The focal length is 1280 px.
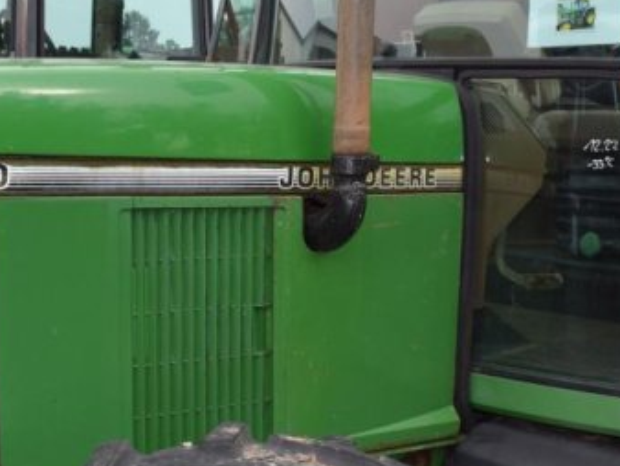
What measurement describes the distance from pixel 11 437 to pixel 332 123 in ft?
2.62

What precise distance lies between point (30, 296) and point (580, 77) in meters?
1.09

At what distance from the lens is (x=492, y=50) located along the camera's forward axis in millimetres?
2541

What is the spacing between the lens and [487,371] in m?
2.61

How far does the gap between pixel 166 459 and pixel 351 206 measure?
612mm

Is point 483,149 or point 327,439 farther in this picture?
point 483,149

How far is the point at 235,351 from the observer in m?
2.38

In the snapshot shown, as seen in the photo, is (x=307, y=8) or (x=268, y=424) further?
(x=307, y=8)

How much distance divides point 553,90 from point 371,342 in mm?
606

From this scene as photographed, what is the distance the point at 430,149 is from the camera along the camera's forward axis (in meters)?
2.51

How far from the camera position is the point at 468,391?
8.62ft

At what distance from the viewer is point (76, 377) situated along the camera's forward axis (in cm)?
222

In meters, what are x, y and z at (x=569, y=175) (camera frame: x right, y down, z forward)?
(0.52, -0.11, 2.52)

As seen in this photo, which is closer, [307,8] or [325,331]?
[325,331]

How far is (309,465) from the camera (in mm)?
1964

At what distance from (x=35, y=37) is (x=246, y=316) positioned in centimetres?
296

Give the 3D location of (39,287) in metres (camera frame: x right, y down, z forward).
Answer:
(-0.45, 0.09, 2.18)

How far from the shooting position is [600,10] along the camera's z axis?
2.40m

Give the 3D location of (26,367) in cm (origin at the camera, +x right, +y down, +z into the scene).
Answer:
(-48, 23, 218)

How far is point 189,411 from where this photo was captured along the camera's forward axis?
7.74 feet

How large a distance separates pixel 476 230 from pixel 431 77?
1.06 feet
